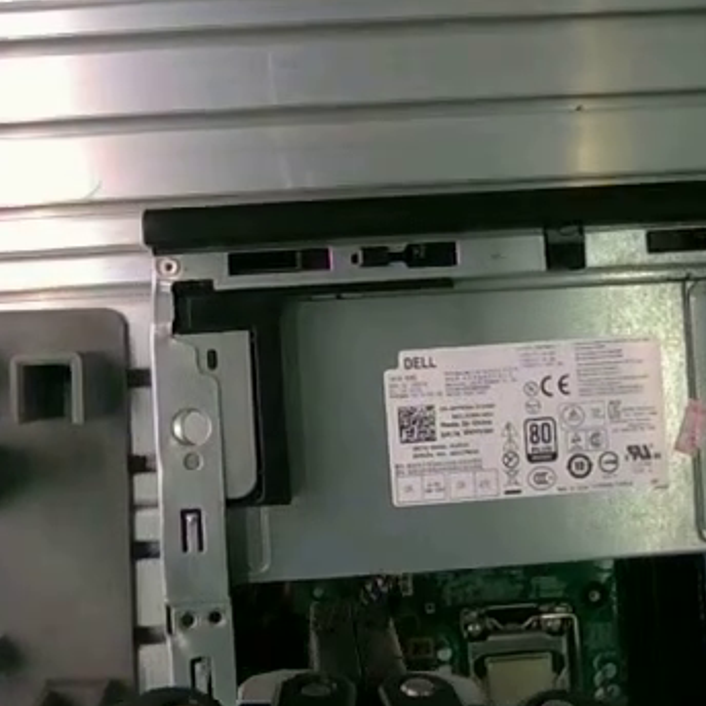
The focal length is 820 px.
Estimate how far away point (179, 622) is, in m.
0.207
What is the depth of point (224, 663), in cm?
20.7
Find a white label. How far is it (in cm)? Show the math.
Position in the image: (557, 417)
Opposite edges: (389, 429), (663, 410)
Apparent span = √((663 - 389)² + (429 - 410)²) = 275 px
True span ≈ 7.6 cm
Distance = focal length · true span / apparent span = 820 · 7.6 / 275 = 22.7 cm
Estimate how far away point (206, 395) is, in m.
0.209
